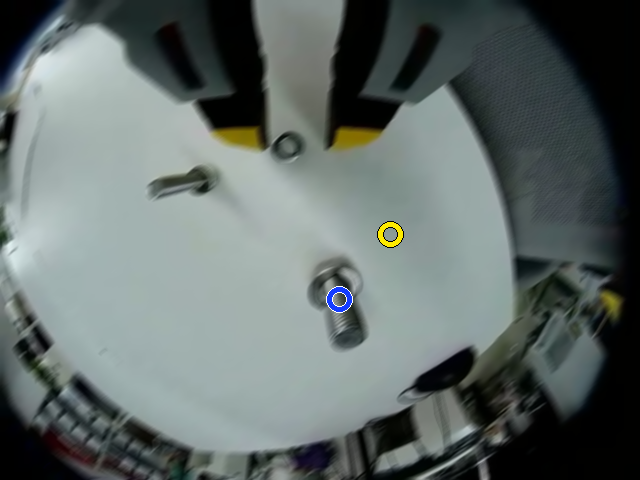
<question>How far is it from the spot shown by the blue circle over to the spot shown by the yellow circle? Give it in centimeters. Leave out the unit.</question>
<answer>6.7</answer>
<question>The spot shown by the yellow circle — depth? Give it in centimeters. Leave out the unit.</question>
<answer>15.3</answer>
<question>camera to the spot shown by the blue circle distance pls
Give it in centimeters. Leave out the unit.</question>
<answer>12.3</answer>
